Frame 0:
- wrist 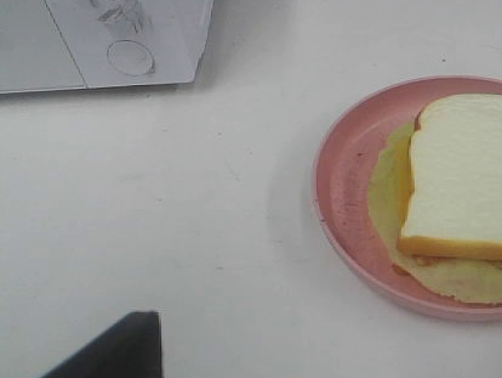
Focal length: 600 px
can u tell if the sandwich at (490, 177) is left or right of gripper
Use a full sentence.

Measured against the claw, the sandwich at (490, 177) lies right.

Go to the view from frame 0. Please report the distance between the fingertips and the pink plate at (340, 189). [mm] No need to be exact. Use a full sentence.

The straight-line distance between the gripper tips and the pink plate at (340, 189) is 322 millimetres.

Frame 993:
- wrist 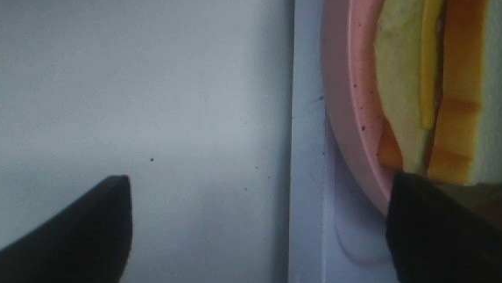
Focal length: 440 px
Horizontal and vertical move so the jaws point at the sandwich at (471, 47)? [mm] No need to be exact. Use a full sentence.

To line the gripper up with the sandwich at (471, 47), it should move 109 millimetres to the right and 13 millimetres up.

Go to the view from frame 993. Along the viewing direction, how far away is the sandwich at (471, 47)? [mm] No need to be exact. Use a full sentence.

The distance between the lens and the sandwich at (471, 47) is 223 millimetres.

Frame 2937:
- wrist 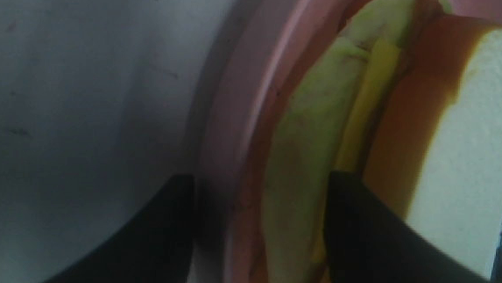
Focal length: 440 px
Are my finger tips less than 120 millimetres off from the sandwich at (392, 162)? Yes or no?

yes

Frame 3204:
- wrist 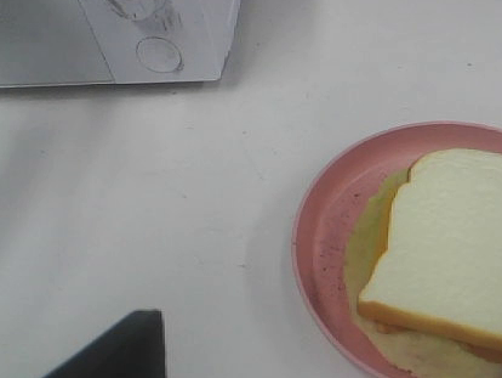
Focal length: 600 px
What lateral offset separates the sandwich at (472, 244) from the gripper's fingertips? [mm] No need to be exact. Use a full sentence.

The arm's lateral step to align the jaws with the sandwich at (472, 244) is 83 millimetres to the right.

